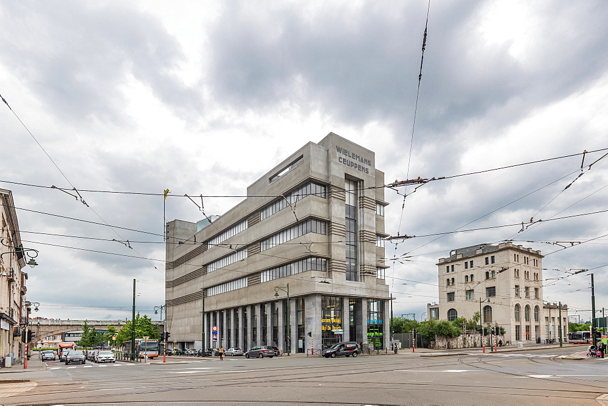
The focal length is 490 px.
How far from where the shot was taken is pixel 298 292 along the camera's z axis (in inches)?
2329

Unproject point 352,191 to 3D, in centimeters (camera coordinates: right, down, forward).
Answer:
(638, -157, 6525)

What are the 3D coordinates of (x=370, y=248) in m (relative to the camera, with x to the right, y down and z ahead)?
(8.71, 6.01, 64.69)

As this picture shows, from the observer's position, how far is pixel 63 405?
1364cm

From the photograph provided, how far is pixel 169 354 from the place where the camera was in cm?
7588

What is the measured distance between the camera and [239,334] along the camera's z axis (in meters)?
75.9

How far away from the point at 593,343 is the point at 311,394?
1524 inches

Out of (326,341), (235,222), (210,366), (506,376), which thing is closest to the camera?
(506,376)

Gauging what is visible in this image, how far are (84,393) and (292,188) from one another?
4757 cm

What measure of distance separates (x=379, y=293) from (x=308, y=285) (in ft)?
39.2

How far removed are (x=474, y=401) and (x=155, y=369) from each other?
2463cm

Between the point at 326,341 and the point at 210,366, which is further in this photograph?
the point at 326,341

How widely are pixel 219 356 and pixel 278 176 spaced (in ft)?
86.0

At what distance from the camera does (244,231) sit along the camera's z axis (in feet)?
247

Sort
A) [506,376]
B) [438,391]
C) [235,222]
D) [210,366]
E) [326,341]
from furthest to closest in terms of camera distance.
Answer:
[235,222] → [326,341] → [210,366] → [506,376] → [438,391]

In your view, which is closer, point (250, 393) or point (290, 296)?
point (250, 393)

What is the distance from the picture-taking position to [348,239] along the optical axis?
63812mm

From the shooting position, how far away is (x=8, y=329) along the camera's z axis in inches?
2023

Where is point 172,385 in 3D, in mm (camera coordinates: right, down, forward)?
(-5264, 7282, 19766)

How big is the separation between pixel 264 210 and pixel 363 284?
17.8 m

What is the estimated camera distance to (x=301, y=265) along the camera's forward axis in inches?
2371

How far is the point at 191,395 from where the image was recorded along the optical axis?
15.7 meters
